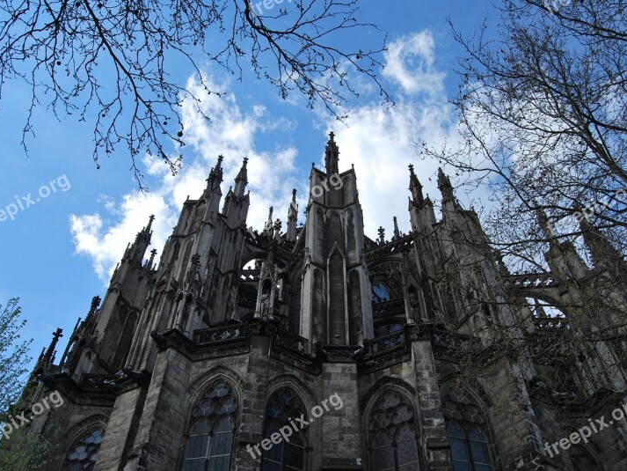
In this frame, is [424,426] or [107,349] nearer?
[424,426]

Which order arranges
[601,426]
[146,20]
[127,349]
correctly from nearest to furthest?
[146,20] → [601,426] → [127,349]

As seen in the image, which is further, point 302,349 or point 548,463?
point 302,349

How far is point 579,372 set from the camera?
42.7 feet

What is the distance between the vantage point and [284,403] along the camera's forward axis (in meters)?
15.0

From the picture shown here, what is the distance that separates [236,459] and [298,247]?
1428 cm

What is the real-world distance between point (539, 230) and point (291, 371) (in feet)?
28.8

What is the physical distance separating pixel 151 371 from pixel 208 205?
29.5ft

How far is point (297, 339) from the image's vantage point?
54.5 ft

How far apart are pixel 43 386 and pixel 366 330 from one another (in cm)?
1075

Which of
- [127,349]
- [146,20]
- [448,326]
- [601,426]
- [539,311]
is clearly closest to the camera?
[146,20]

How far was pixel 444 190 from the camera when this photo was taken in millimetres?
23800

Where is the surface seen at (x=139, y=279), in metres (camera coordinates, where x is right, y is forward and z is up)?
(-8.17, 25.57, -2.06)

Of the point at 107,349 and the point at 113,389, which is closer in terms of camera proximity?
the point at 113,389

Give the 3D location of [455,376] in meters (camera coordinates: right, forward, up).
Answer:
(3.97, 15.09, -3.92)

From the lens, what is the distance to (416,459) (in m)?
13.8

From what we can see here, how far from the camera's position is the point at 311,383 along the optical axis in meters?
15.7

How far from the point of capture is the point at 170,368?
15.0 metres

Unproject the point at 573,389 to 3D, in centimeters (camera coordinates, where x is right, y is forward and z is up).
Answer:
(863, 1791, -510)

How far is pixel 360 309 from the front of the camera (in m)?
18.1

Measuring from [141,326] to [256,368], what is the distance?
22.6 feet

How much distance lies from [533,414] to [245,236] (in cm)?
1596

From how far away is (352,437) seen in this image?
1400 cm
